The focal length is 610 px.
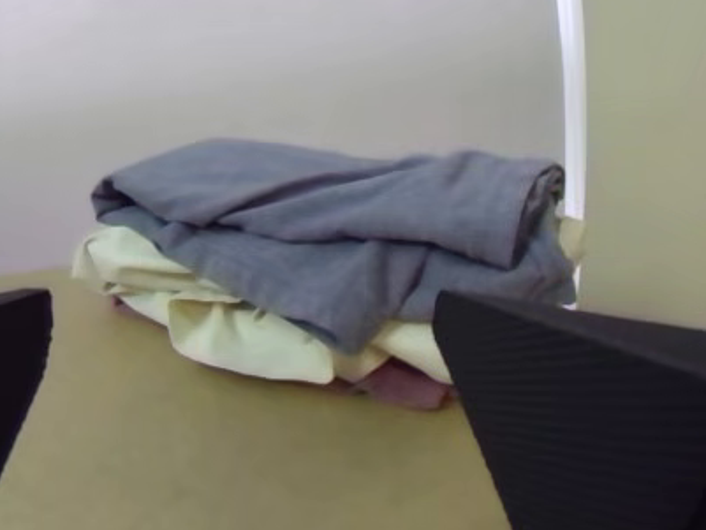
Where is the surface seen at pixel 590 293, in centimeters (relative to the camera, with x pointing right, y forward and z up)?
(34.0, 82.1, -5.1)

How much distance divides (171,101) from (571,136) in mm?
502

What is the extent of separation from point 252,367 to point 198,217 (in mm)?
97

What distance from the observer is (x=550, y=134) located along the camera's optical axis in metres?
0.740

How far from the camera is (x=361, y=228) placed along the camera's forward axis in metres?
0.305

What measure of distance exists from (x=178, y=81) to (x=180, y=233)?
0.280 meters

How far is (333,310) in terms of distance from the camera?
0.926 feet

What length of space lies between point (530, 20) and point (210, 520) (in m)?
0.650

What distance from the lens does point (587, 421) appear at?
7.0cm

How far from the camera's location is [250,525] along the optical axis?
24.7cm

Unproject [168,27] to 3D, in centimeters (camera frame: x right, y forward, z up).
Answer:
(-18.2, 55.0, 23.6)

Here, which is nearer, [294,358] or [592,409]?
[592,409]

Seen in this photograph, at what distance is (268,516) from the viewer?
25.2 cm

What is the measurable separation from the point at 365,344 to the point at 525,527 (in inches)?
7.98

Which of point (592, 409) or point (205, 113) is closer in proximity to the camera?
point (592, 409)

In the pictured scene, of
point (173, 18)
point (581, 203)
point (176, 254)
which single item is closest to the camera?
point (176, 254)

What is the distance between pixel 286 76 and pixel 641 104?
45.6 centimetres

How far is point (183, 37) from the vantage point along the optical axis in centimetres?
55.8

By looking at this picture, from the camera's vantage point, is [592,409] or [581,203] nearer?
[592,409]

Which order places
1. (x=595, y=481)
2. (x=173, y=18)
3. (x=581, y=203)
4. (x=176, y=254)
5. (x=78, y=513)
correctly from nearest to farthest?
(x=595, y=481), (x=78, y=513), (x=176, y=254), (x=173, y=18), (x=581, y=203)

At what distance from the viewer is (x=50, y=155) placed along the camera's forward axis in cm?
55.9

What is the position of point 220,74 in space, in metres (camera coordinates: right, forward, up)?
(-0.133, 0.584, 0.193)

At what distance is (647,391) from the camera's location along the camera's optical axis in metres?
0.060
